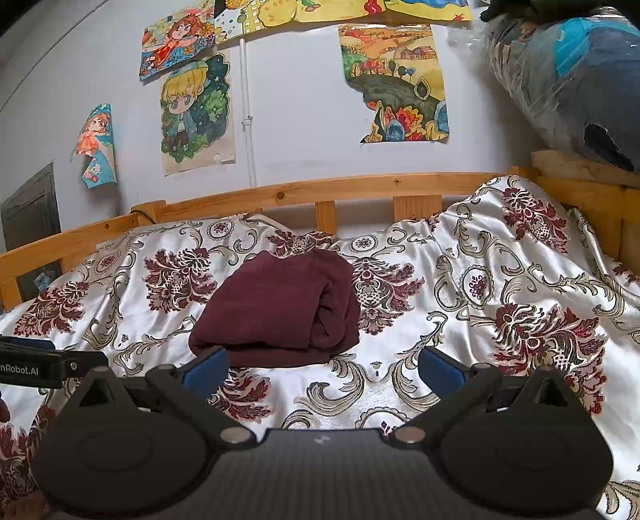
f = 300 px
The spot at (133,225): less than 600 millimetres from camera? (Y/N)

N

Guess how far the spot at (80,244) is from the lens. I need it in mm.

543

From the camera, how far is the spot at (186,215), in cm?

75.7

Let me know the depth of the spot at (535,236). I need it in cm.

40.8

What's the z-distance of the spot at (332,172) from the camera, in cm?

74.4

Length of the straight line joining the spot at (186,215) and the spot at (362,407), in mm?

714

